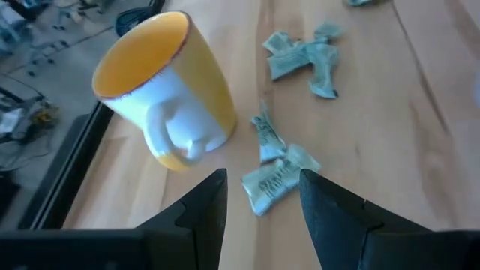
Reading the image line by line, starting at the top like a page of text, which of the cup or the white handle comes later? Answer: the white handle
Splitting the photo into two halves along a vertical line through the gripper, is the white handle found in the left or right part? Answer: left
